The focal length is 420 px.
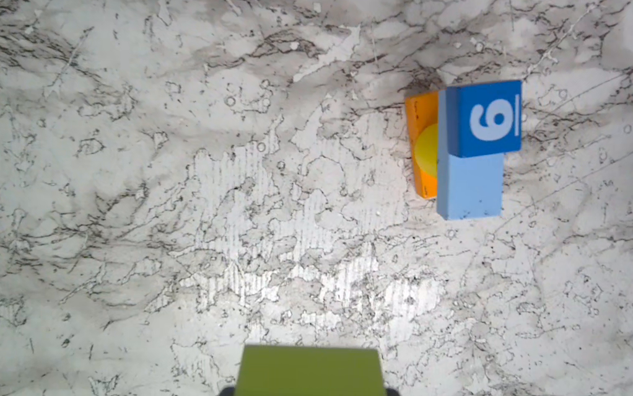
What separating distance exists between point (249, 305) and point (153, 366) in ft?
0.239

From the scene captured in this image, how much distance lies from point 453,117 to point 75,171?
0.208 metres

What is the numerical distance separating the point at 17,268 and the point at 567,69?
357 millimetres

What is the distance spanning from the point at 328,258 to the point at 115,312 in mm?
138

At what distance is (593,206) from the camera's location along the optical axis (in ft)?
0.949

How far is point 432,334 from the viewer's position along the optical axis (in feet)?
0.974

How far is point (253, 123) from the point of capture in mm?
245

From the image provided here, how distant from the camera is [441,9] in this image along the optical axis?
24.3 cm

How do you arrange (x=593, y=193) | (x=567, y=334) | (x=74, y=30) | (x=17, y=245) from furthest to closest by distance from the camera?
(x=567, y=334) → (x=593, y=193) → (x=17, y=245) → (x=74, y=30)

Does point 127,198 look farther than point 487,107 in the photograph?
Yes

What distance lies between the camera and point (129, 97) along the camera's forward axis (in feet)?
0.760

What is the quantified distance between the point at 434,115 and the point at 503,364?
18.2 cm

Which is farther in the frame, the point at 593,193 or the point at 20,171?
the point at 593,193

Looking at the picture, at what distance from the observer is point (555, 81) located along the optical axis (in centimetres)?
26.4

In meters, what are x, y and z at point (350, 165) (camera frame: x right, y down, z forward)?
(0.021, -0.019, 0.259)

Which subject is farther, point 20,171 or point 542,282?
point 542,282

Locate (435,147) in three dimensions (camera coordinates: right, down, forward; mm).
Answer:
(67, -27, 236)

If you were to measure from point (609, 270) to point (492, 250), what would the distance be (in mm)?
92

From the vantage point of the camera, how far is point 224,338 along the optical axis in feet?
0.905

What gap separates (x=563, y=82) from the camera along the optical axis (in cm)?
26.5

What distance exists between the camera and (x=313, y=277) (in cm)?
27.4

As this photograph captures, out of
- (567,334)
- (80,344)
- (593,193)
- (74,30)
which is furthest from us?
(567,334)

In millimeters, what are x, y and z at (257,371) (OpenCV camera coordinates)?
(-12, 33, 87)
